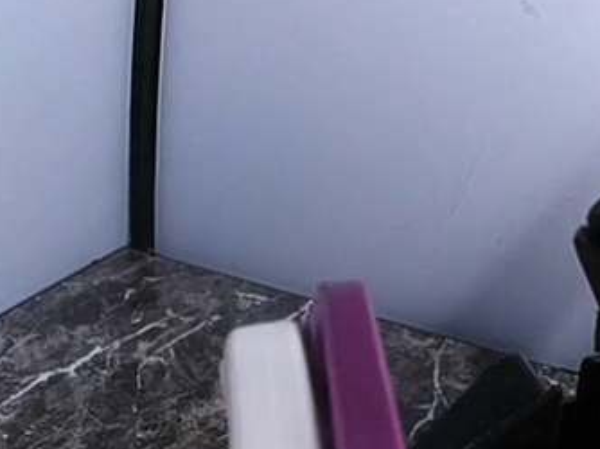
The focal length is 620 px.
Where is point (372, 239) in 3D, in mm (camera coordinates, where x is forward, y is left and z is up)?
(799, -94, -20)

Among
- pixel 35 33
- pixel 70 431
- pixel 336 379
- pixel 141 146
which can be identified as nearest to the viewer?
pixel 336 379

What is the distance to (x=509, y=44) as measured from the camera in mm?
653

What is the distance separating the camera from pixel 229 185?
2.888 feet

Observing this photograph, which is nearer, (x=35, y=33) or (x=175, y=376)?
(x=175, y=376)

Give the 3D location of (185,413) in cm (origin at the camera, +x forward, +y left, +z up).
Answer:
(53.7, 10.6, -17.0)

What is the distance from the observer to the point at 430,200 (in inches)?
29.50

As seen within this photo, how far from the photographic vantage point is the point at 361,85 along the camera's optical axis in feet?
2.455

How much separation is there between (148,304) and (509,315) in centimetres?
44.8

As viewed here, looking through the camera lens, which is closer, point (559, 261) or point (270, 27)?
point (559, 261)

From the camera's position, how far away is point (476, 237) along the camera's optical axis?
734 mm

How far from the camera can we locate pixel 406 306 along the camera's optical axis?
31.62 inches

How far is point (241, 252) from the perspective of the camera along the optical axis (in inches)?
35.58

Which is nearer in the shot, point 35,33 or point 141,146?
point 35,33

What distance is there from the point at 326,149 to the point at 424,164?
5.18 inches

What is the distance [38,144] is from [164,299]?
0.823 feet

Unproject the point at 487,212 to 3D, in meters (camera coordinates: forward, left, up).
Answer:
(0.719, -0.224, 0.017)

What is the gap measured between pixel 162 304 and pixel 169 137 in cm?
28.9

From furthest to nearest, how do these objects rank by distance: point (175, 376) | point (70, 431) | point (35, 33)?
point (35, 33) > point (175, 376) > point (70, 431)

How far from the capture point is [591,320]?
0.692 meters

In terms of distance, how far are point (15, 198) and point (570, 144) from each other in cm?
65.5

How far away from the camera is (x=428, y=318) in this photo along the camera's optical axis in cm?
79.4

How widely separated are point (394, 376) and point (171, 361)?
9.09 inches
